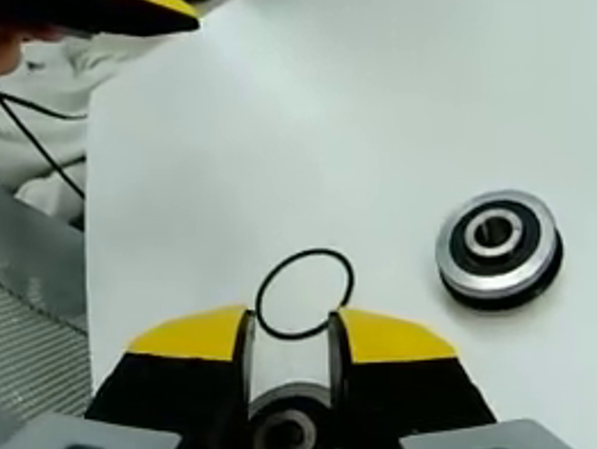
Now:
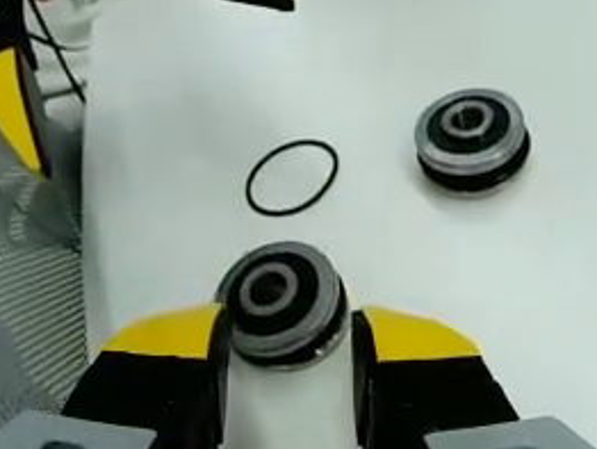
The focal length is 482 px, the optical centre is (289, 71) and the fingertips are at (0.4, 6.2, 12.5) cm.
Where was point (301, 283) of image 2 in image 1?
[319, 433]
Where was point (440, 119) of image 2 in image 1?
[464, 230]
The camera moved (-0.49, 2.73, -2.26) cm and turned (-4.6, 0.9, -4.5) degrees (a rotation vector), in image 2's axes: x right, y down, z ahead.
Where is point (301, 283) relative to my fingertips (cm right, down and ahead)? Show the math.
Same point in image 1: (319, 433)
Lens distortion: too large to triangulate
Depth by eye ~ 13.7 cm
Right of the camera ~ 0.4 cm
Down from the camera ~ 6.5 cm
Offset = (right, down, depth) - fingertips = (0.4, 6.5, 13.7) - (0.4, 6.2, 12.5) = (0.0, 0.3, 1.2) cm
Between the fingers? maybe
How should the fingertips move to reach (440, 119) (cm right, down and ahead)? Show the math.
Same point in image 1: (464, 230)
Lens distortion: too large to triangulate
Depth by eye ~ 17.4 cm
Right of the camera ~ 5.7 cm
Down from the camera ~ 1.8 cm
Offset = (right, down, depth) - fingertips = (5.7, 1.8, 17.4) - (0.4, 6.2, 12.5) = (5.3, -4.4, 4.9) cm
Between the fingers? no
